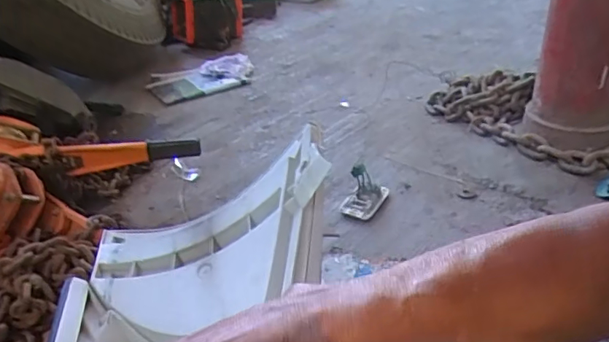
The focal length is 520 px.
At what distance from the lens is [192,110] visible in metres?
1.337

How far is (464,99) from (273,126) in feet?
1.484

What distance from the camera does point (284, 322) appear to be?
0.261 metres

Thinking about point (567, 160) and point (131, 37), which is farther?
point (131, 37)

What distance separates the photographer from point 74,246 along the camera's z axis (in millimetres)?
821

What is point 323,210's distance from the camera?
991 mm

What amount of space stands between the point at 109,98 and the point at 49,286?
26.86 inches

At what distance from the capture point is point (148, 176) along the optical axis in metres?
1.097

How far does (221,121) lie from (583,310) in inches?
42.57

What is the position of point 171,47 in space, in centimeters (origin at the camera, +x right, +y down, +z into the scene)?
(-42.2, -39.2, 164.9)

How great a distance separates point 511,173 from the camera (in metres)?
1.022

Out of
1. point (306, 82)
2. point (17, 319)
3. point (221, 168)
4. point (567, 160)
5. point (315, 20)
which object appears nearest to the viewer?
point (17, 319)

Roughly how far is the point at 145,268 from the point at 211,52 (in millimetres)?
1072

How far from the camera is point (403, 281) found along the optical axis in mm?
289

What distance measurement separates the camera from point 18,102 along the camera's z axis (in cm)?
105.3

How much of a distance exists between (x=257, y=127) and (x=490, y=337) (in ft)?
3.341

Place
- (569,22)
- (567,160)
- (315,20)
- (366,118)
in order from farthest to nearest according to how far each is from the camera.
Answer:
(315,20), (366,118), (567,160), (569,22)

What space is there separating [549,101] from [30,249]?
3.026 feet

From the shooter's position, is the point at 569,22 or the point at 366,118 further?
the point at 366,118

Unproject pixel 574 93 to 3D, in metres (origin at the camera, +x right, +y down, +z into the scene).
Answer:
(0.480, -0.138, 0.937)

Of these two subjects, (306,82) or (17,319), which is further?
(306,82)

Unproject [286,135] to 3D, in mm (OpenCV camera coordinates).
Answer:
(-42, -85, 1241)

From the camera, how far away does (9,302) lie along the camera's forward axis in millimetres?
751
